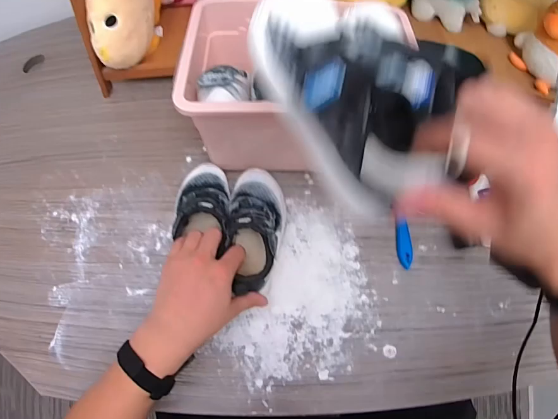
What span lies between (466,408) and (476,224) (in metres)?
0.541

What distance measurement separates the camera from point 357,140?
206 mm

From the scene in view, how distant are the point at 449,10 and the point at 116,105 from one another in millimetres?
718

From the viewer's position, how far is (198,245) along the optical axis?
452 mm

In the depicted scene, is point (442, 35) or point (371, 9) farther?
point (442, 35)

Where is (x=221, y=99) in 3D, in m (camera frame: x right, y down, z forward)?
(-0.068, -0.131, 0.447)

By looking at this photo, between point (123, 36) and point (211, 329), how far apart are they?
0.462 metres

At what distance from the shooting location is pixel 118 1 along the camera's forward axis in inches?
20.13

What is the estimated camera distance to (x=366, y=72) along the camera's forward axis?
0.209 metres

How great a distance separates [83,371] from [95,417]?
155 mm

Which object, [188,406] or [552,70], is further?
[552,70]

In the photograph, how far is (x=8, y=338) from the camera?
468 mm

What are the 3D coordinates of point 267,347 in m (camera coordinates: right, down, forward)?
(-0.015, 0.183, 0.492)

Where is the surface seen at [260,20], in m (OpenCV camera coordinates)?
(-0.013, -0.126, 0.237)

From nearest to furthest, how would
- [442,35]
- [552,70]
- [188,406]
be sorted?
[188,406] → [552,70] → [442,35]

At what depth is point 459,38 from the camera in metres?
0.740

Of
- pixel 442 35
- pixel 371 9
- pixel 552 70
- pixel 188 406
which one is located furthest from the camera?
pixel 442 35

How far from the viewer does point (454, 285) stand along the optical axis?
0.539 m

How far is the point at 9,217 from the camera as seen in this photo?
559mm

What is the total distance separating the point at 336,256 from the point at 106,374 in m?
0.346

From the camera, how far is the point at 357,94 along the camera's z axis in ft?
0.687

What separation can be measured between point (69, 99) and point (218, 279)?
503 mm

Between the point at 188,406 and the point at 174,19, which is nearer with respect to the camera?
the point at 188,406
